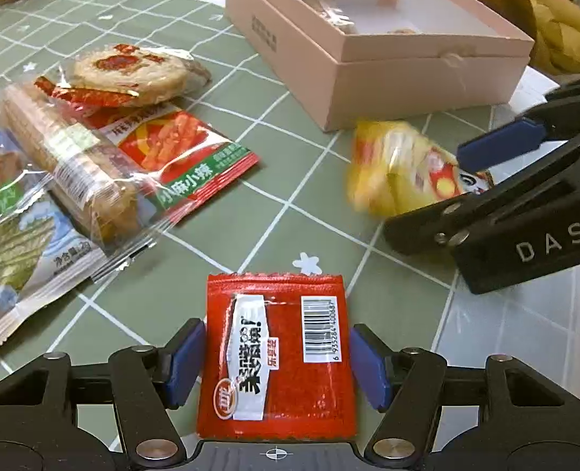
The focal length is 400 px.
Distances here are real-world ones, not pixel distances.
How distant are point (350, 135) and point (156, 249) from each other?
14.2 cm

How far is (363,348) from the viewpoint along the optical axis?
0.123 metres

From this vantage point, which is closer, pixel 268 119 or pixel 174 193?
pixel 174 193

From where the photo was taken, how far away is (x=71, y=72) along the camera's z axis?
0.216 metres

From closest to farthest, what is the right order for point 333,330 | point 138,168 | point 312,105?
point 333,330 < point 138,168 < point 312,105

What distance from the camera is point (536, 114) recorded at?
16.6cm

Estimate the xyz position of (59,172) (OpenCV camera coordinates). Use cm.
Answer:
(-11.4, -3.1, 17.6)

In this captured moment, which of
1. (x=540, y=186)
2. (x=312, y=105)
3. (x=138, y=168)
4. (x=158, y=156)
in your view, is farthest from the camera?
(x=312, y=105)

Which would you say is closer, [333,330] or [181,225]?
[333,330]

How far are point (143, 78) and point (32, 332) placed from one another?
6.19 inches

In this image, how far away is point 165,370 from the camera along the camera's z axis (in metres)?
0.098

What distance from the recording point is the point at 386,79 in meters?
0.235

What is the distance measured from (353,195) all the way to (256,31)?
0.182 meters

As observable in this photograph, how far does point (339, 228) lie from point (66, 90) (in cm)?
18.8

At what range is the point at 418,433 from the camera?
0.215 feet

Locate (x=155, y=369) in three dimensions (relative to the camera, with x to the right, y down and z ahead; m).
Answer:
(-0.035, 0.035, 0.098)

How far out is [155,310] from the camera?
0.170 m

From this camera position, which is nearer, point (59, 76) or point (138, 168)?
point (138, 168)

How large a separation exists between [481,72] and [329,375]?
252 millimetres

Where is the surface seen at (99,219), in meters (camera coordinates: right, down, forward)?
(-0.086, -0.007, 0.169)

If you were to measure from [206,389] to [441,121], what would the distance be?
0.246 m

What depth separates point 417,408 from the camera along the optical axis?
0.243 feet

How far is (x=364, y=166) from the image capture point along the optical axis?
7.64 inches
